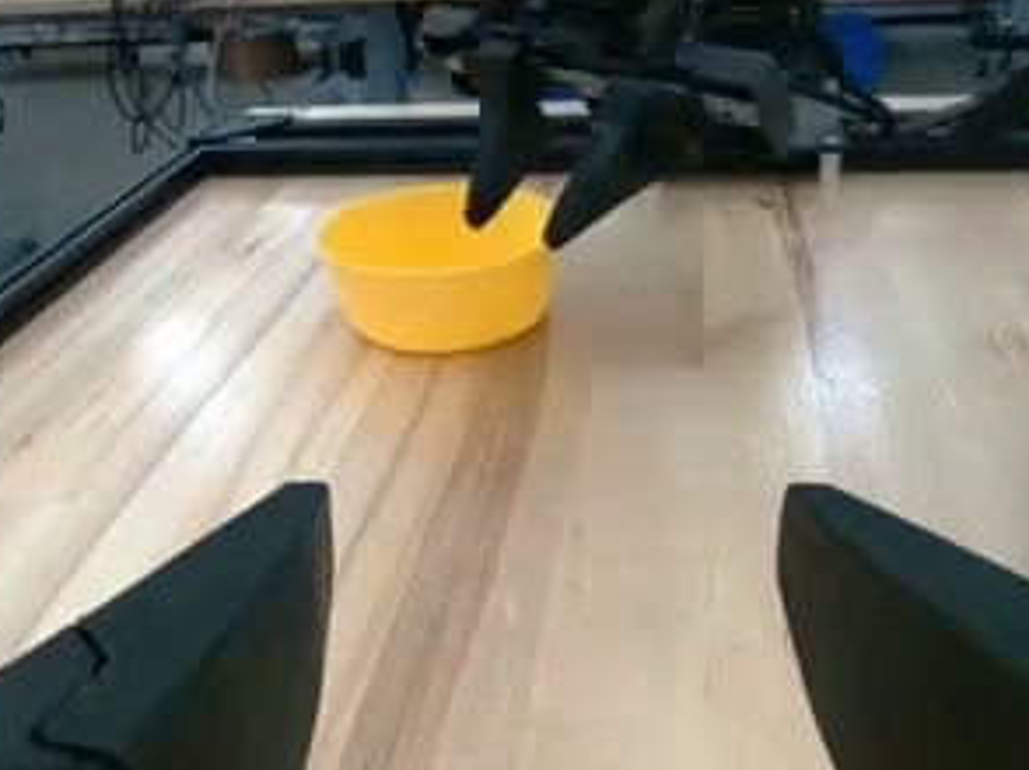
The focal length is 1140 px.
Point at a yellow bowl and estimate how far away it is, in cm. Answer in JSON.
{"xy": [439, 285], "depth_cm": 51.0}
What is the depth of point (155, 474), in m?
0.452
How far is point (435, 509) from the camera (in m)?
0.418
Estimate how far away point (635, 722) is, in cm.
31.6
